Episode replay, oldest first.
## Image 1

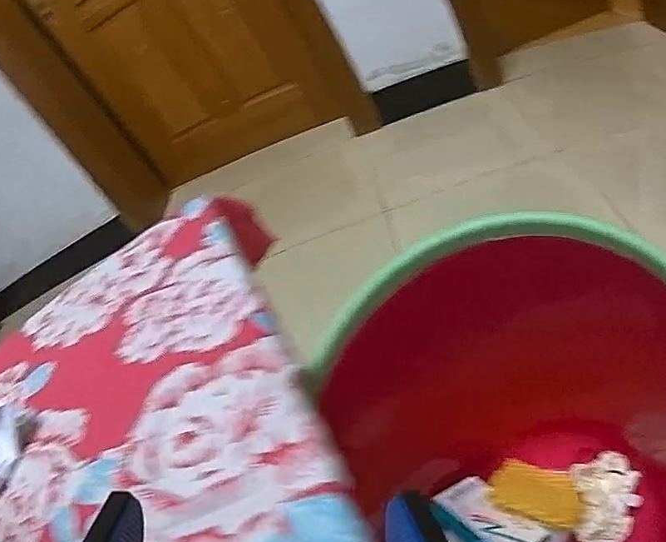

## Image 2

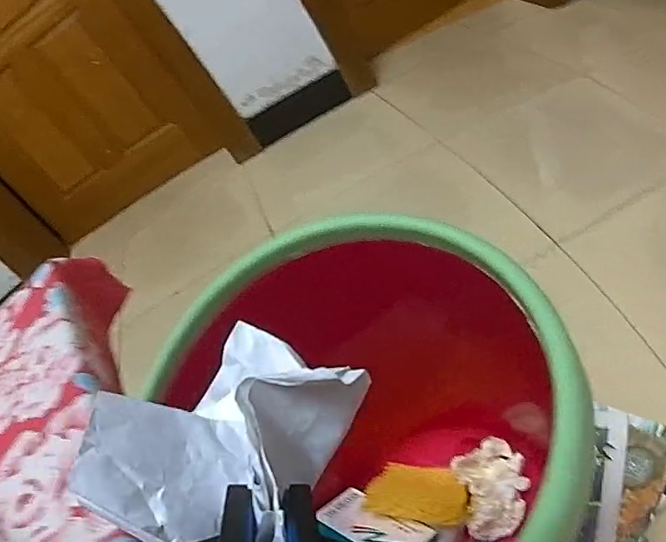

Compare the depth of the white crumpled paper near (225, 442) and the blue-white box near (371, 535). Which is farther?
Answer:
the blue-white box
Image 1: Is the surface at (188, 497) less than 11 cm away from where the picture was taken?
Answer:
no
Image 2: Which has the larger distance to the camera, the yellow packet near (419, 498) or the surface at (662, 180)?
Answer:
the surface at (662, 180)
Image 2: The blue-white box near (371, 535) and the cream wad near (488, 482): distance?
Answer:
about 10 cm
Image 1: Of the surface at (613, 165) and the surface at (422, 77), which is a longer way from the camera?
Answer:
the surface at (422, 77)
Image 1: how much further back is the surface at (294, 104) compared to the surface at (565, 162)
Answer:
about 65 cm
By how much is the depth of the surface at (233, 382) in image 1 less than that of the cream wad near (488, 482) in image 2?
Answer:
10 cm
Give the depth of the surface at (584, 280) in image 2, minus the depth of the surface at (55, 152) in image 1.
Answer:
-77 cm
